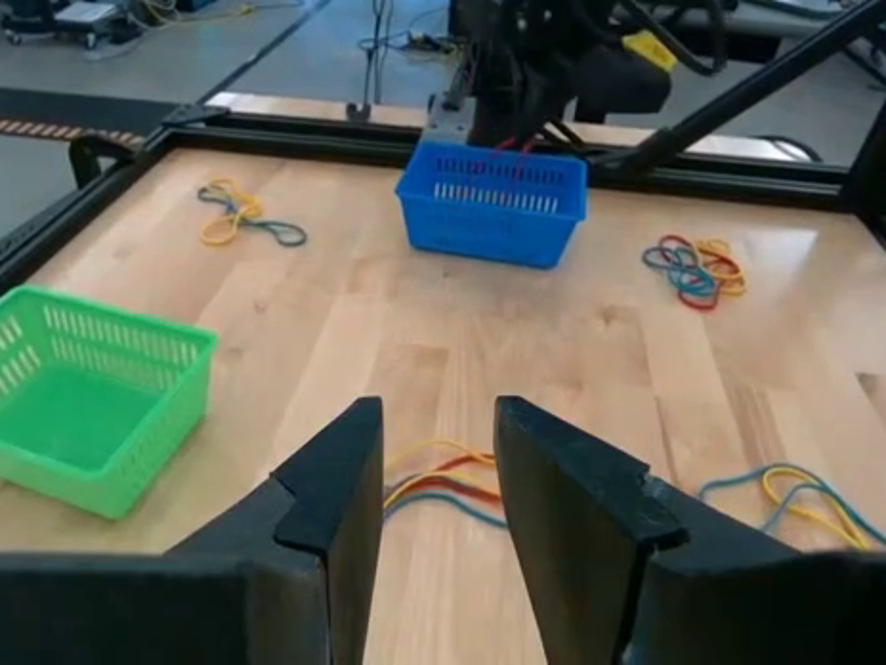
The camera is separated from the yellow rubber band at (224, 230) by 0.567m.
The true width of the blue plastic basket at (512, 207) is 0.153m.
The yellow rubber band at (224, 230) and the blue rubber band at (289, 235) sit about 0.061m from each other.
